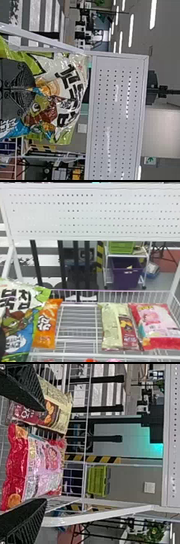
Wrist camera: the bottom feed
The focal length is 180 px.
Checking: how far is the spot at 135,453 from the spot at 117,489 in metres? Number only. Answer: 0.51
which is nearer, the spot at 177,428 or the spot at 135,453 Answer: spot at 177,428
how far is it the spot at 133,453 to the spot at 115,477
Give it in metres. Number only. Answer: 0.39
